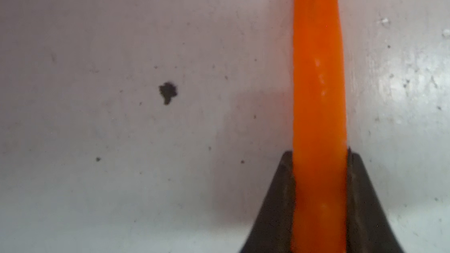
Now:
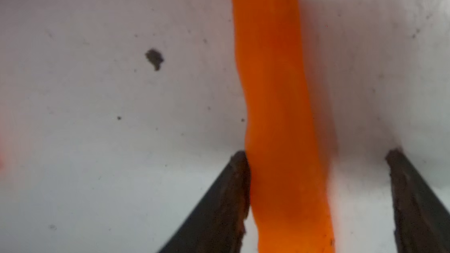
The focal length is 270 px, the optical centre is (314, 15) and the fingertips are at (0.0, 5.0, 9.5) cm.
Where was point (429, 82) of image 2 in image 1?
[414, 126]
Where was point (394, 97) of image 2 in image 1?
[386, 139]
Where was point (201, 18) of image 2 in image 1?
[229, 56]
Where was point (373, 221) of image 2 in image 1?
out of view
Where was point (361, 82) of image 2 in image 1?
[360, 125]
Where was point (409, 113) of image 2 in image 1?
[397, 154]
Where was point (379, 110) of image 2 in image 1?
[373, 151]
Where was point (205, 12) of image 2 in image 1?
[234, 51]
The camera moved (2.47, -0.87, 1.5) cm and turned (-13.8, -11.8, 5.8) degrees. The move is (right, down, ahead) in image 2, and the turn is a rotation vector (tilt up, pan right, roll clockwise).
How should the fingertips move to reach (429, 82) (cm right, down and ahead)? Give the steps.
Same point in image 1: (414, 126)
Lens distortion: small
With the camera's turn undone = (414, 126) rotated by (13.8, 11.8, -5.8) degrees = (483, 49)
Disparity in x = 483 − 429 = 54 px
Pixels from centre = 483 − 314 = 169 px
Depth = (focal length × move right − pixels from centre × move ahead) ÷ disparity = (270 × 2.47 − 169 × 1.5) ÷ 54 = (666.9 − 253.5) ÷ 54 = 413.4 ÷ 54 = 7.7 cm
Right of the camera = (x − centre x) × depth ÷ focal length = (429 − 314) × 7.7 ÷ 270 = 3.3 cm
Down from the camera = (y − centre y) × depth ÷ focal length = (82 − 15) × 7.7 ÷ 270 = 1.9 cm
Offset = (right, down, depth) − fingertips = (3.3, 1.9, 7.7) − (0.0, 5.0, 9.5) = (3.3, -3.1, -1.8) cm
Between the fingers? no
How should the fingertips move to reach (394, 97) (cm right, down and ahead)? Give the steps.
Same point in image 1: (386, 139)
Lens distortion: small
With the camera's turn undone = (386, 139) rotated by (13.8, 11.8, -5.8) degrees = (451, 63)
Disparity in x = 451 − 394 = 57 px
Pixels from centre = 451 − 314 = 137 px
Depth = (focal length × move right − pixels from centre × move ahead) ÷ disparity = (270 × 2.47 − 137 × 1.5) ÷ 57 = (666.9 − 205.5) ÷ 57 = 461.4 ÷ 57 = 8.1 cm
Right of the camera ≈ 2.4 cm
Down from the camera ≈ 2.3 cm
Offset = (right, down, depth) − fingertips = (2.4, 2.3, 8.1) − (0.0, 5.0, 9.5) = (2.4, -2.7, -1.4) cm
Between the fingers? no
